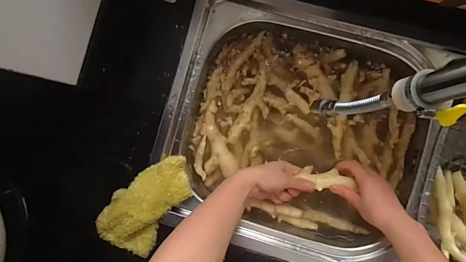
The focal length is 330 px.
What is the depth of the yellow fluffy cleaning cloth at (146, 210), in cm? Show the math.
Opposite edges: (180, 155), (115, 246)
Real size ≈ 18.2 cm
Apparent size = √((180 − 115)² + (246 − 155)²) = 112 px
Depth = focal length × real size ÷ apparent size = 330 × 18.2 ÷ 112 = 53.6 cm
